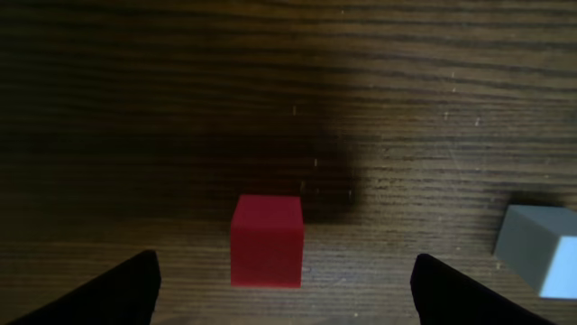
Q1. Suppose a tracker confused the two and placed the red cube @ (267, 228) at the white cube @ (535, 248)'s location. In the image, is its error toward the right or left?
A1. right

Q2. A speaker who always confuses left and right asks for 'the left one' of the red cube @ (267, 228) and the white cube @ (535, 248) in this picture. Which do they actually want, the red cube @ (267, 228) or the white cube @ (535, 248)?
A2. the white cube

